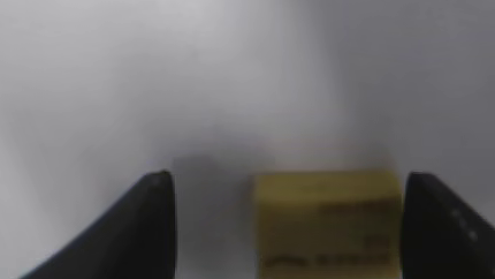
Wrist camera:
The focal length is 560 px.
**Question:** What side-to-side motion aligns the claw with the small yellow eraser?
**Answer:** 0.8 cm right.

